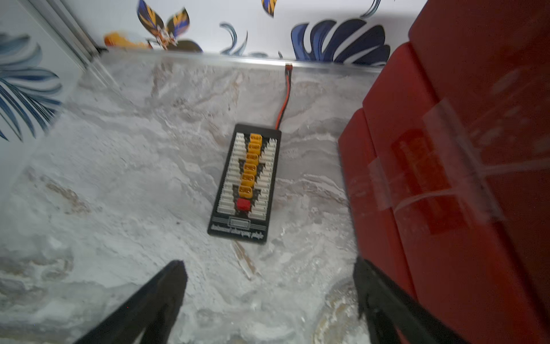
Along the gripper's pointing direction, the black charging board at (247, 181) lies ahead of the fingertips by 0.136m.
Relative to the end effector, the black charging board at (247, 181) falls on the left.
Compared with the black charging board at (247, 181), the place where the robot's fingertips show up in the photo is lower.
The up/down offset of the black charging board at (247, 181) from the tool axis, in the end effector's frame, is 0.036m down.
